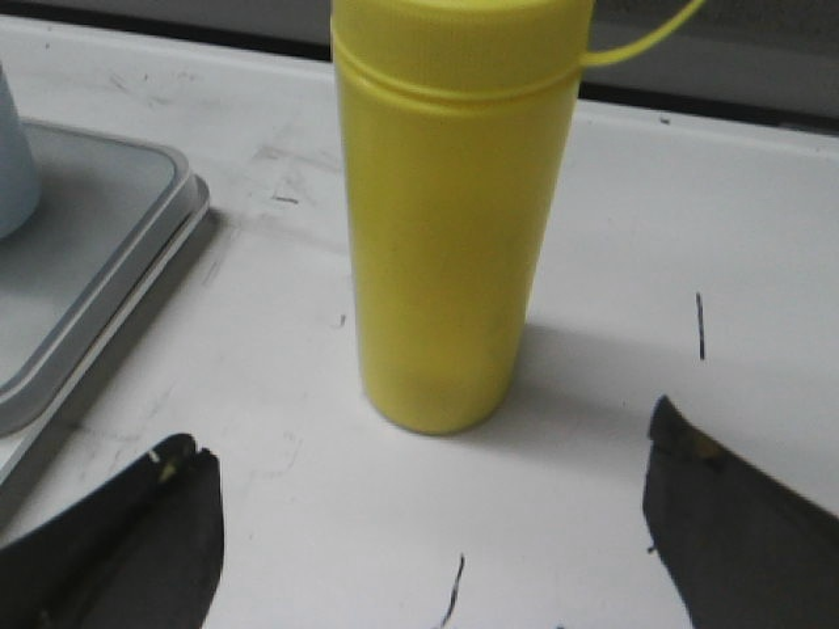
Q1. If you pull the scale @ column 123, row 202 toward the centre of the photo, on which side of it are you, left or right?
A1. right

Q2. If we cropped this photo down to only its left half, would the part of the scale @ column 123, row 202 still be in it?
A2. yes

